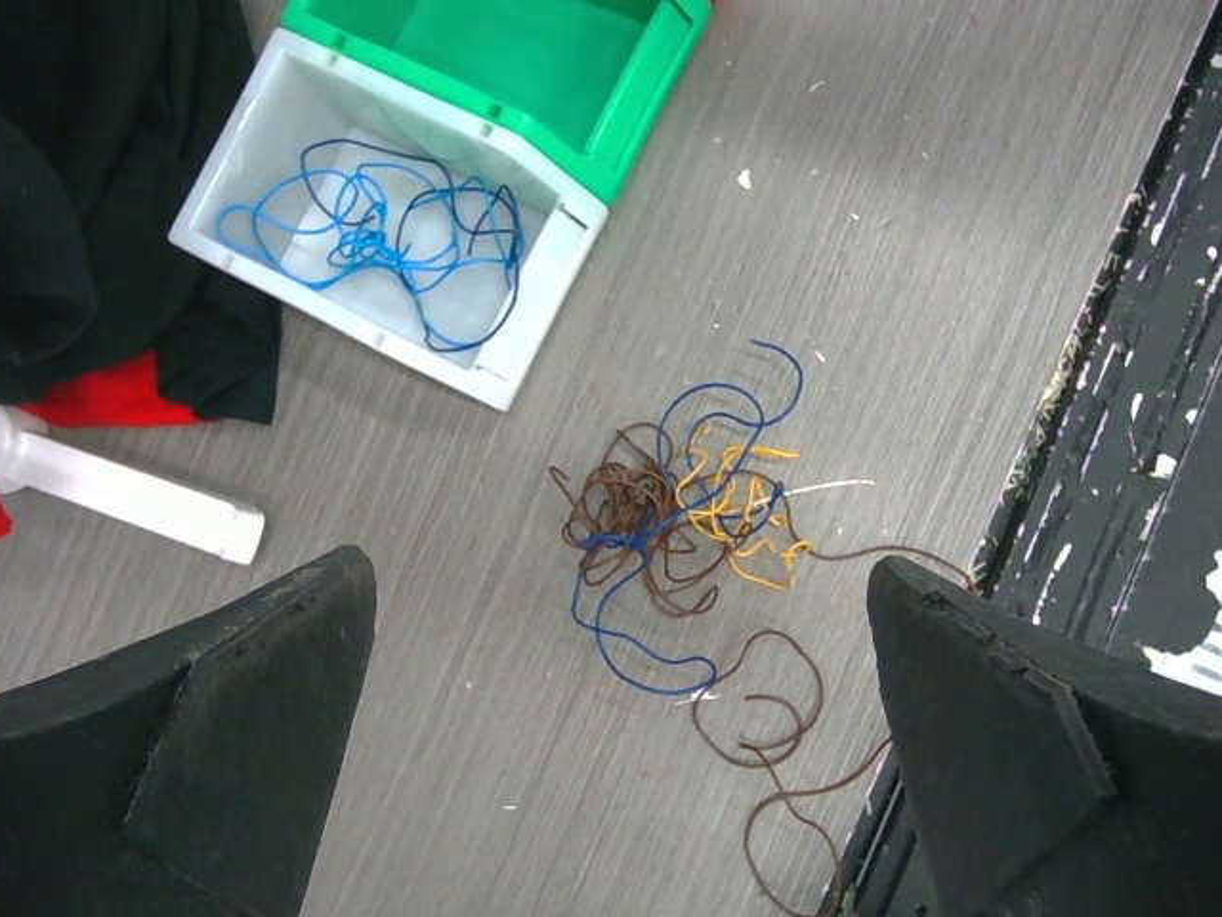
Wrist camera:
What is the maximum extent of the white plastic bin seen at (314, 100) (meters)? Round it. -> approximately 0.18 meters
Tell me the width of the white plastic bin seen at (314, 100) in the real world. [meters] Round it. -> approximately 0.12 meters
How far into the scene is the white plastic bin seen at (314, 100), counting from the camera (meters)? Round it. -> approximately 0.43 meters
